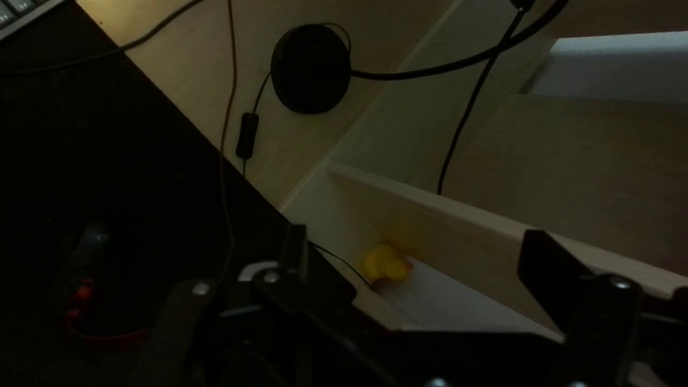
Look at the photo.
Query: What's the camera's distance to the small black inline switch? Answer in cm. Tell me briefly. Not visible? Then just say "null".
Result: Estimated at 51.9 cm.
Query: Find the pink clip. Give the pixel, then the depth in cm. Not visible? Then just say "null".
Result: null
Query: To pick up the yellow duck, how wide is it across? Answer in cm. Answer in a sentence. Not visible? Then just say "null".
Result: I'd estimate 7.1 cm.
